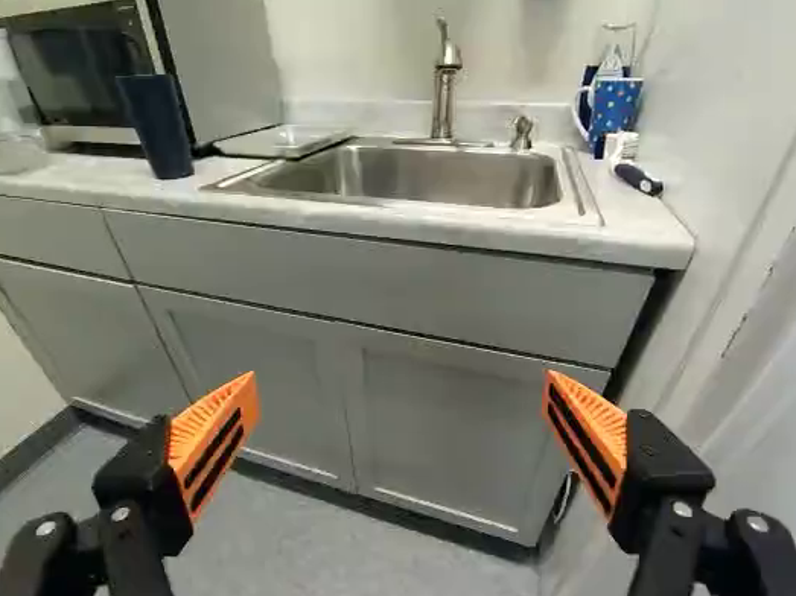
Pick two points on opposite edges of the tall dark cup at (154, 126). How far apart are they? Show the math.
Real size ≈ 8.3 cm
Edges: (137, 132), (185, 116)
Size in pixels = √((185 - 137)² + (132 - 116)²) = 51 px
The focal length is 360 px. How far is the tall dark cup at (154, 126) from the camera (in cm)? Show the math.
Depth = focal length × real size / size in pixels = 360 × 8.3 / 51 = 58.6 cm
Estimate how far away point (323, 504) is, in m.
0.96
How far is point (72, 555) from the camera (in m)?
0.10
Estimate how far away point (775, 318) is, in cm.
28.8
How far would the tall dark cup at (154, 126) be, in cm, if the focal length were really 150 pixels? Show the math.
Depth = focal length × real size / size in pixels = 150 × 8.3 / 51 = 24.4 cm
